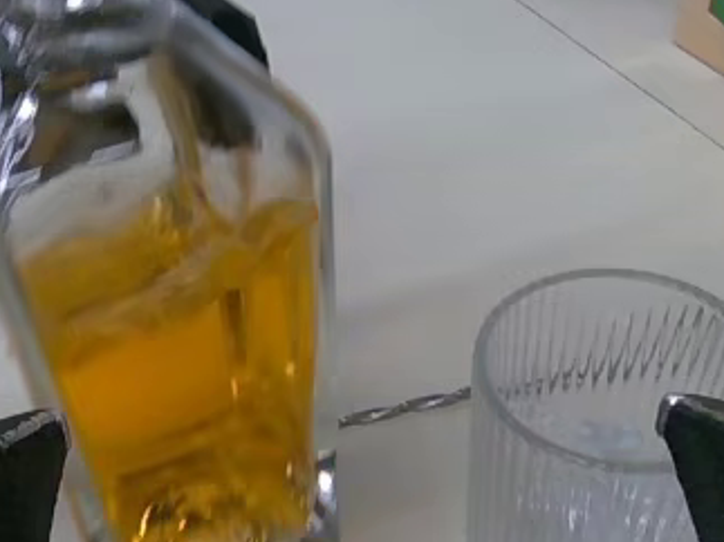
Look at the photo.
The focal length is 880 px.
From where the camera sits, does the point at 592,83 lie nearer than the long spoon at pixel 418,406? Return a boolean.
false
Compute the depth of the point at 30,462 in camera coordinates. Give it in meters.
0.086
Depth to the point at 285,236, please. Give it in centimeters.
14.4
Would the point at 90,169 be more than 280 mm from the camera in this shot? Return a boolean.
false
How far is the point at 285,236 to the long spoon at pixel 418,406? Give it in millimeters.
188
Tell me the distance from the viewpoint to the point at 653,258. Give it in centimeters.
38.3
